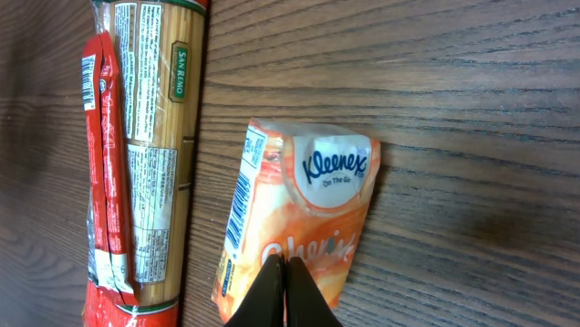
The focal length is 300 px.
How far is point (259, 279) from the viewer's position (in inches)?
2.93

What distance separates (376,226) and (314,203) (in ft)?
0.141

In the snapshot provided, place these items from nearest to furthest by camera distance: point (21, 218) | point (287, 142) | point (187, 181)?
point (287, 142) → point (187, 181) → point (21, 218)

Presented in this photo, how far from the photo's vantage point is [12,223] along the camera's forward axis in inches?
13.91

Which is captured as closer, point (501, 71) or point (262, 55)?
point (501, 71)

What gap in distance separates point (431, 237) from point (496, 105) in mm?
56

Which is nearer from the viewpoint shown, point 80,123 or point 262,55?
point 262,55

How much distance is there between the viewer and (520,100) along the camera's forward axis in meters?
0.104

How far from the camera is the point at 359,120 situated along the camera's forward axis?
5.25 inches

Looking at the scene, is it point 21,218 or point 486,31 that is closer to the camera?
point 486,31

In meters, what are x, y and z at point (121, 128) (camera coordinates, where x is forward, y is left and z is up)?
(0.168, 0.097, 0.020)

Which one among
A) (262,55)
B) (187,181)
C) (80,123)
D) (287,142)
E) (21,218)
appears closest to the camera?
(287,142)

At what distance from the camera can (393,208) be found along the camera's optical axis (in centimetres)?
12.7

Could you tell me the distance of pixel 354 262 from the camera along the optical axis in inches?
5.38

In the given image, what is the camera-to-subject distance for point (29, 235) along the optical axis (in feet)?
1.080

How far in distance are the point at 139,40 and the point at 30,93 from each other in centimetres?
25.3

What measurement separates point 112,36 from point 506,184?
0.677 feet

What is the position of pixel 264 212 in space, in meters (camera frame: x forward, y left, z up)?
(0.099, 0.009, -0.016)

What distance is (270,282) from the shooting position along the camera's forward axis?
73 mm

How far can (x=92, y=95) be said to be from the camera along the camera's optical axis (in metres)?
0.168

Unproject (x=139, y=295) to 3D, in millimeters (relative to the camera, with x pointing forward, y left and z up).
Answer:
(174, 89, -79)

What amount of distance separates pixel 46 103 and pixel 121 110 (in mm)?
198

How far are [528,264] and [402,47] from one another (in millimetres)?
94
